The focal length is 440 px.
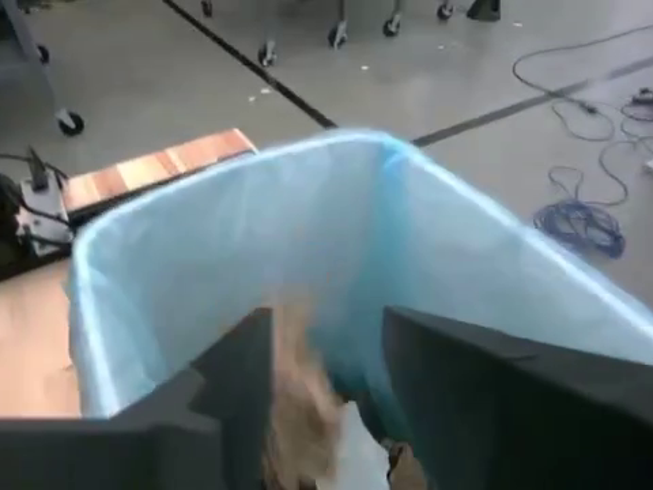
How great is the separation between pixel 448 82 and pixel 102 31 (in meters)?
2.486

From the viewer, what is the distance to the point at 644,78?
2722 mm

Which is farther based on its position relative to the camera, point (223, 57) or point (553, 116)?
point (223, 57)

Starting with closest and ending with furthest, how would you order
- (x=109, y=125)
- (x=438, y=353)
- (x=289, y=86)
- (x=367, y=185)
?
(x=438, y=353) < (x=367, y=185) < (x=109, y=125) < (x=289, y=86)

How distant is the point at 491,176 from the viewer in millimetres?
2022

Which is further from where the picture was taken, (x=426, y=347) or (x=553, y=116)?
(x=553, y=116)

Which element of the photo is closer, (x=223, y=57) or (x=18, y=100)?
(x=18, y=100)

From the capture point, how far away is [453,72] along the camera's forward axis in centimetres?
273.9

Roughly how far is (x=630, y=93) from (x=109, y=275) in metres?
3.101

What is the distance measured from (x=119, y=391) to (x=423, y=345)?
0.348 feet

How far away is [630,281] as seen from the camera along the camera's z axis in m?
1.611

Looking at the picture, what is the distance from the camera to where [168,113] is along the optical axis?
2317 mm

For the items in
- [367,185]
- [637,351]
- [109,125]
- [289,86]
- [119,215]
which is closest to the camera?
[637,351]

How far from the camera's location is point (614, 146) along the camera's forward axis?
2215mm

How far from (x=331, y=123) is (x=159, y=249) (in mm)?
2176

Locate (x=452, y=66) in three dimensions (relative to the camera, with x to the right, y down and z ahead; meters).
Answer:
(0.766, -1.104, 2.799)

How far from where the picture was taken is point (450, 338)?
0.076 meters

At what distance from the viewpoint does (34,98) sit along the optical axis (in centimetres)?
240.3

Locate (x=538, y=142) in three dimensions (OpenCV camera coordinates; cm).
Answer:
(101.0, -49.5, 222.0)

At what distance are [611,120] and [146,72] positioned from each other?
2.633 metres

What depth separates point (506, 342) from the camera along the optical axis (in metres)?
0.071

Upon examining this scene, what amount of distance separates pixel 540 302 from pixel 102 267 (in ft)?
0.615

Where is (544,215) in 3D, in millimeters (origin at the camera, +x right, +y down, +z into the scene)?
(863, -116, 1838)
